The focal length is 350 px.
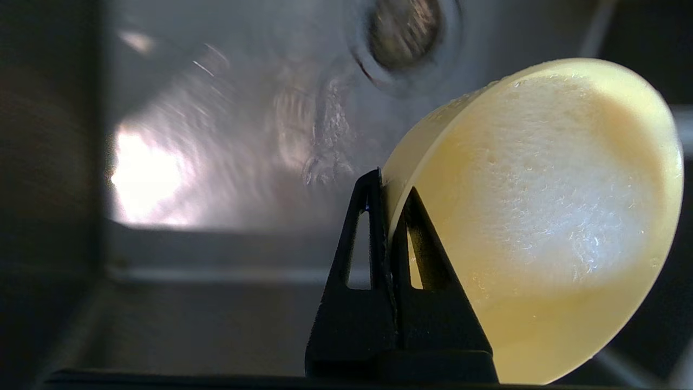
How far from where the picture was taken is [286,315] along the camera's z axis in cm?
32.4

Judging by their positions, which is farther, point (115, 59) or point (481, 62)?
point (481, 62)

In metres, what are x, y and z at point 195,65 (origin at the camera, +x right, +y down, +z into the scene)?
(-0.123, -0.107, 0.279)

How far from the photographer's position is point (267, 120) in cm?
31.3

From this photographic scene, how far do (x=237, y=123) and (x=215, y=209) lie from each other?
3.23 inches

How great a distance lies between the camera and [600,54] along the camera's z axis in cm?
39.7

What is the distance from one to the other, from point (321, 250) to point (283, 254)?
1.56 inches

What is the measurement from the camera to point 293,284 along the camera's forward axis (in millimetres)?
365

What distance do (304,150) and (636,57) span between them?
0.36 meters

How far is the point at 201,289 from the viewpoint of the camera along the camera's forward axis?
0.33 m

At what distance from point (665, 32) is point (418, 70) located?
0.806ft

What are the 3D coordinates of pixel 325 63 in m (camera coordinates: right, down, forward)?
(-0.020, -0.121, 0.313)

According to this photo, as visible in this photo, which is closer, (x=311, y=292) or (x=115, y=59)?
(x=115, y=59)

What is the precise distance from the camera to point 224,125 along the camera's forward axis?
0.990 feet

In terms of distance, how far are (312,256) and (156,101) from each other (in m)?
0.20

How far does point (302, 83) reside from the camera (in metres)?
0.31

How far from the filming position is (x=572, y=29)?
382 millimetres

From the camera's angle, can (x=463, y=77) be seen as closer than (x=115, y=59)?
No

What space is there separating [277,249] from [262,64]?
0.18 m

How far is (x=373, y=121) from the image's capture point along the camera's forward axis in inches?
13.67

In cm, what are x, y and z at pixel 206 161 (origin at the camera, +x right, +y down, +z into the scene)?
(-12.5, -3.3, 30.6)
